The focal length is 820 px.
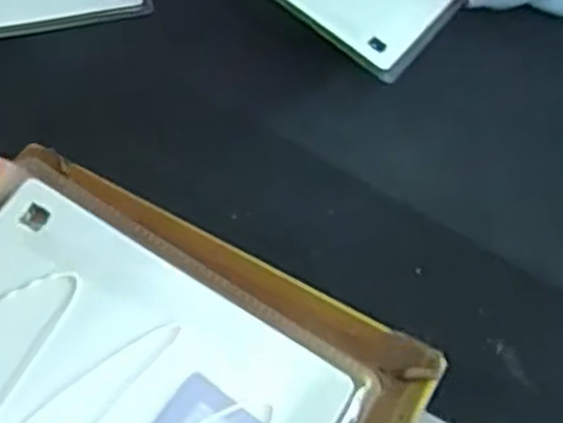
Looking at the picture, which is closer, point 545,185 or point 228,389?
point 228,389

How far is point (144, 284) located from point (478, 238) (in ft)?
0.602

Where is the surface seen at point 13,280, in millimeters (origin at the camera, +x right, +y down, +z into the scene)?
(-106, 27, 313)

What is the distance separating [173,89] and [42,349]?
217 mm

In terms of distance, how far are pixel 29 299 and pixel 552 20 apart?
35.3 centimetres

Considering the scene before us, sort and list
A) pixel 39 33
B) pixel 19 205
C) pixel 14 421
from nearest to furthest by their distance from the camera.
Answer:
pixel 14 421
pixel 19 205
pixel 39 33

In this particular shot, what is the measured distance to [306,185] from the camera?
0.450m

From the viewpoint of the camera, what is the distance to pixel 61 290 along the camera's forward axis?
316 mm

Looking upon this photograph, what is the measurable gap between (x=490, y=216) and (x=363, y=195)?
0.064 m

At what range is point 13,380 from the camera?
29.9 centimetres

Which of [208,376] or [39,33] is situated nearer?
[208,376]

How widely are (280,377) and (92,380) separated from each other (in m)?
0.072

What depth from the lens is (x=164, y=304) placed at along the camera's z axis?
31.9 centimetres

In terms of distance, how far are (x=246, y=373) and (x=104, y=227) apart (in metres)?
0.084

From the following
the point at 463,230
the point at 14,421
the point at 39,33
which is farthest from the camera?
the point at 39,33

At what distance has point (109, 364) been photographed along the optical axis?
1.003 feet

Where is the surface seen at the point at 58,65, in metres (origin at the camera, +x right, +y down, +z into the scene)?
(-0.133, -0.087, 0.478)

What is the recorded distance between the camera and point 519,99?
0.472 m

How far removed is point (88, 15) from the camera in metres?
0.481

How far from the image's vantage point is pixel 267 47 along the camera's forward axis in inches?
18.68

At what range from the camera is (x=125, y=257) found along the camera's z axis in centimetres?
32.6

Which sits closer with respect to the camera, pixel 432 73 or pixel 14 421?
pixel 14 421

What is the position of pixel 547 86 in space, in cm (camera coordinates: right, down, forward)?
(14.7, -7.0, 48.1)
